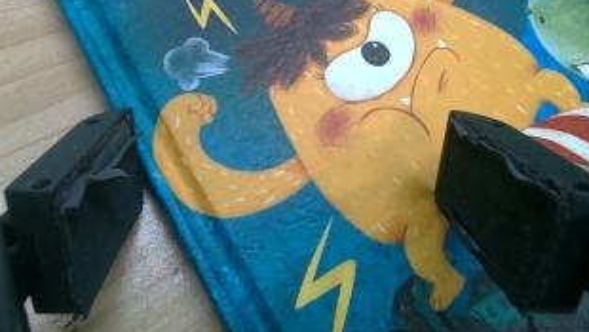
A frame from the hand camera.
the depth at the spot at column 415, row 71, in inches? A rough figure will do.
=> The depth is 5 in.
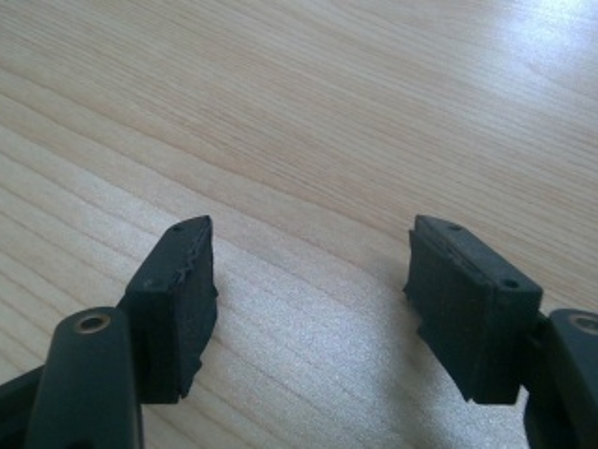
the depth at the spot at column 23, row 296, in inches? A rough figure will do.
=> The depth is 4 in.
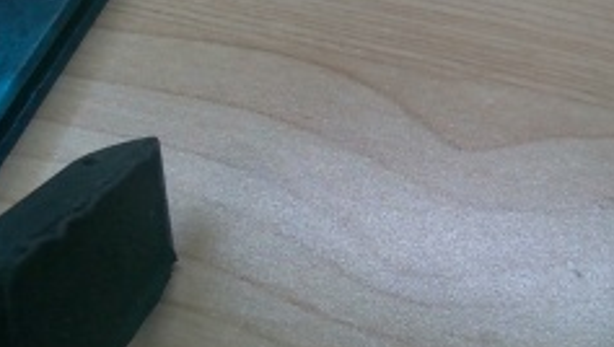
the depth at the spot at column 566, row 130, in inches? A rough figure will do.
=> The depth is 4 in.
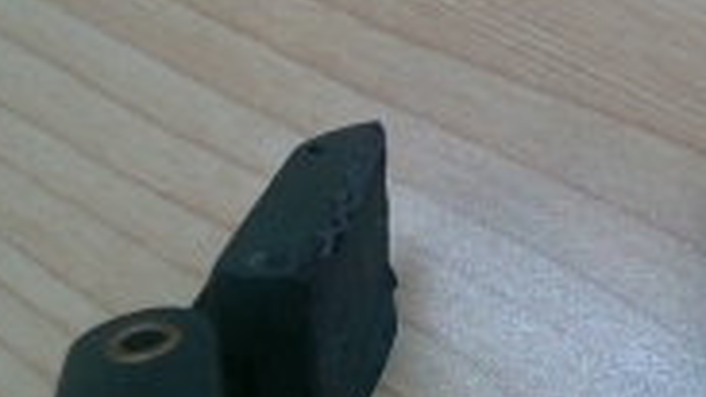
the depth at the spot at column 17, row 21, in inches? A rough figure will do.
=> The depth is 6 in.
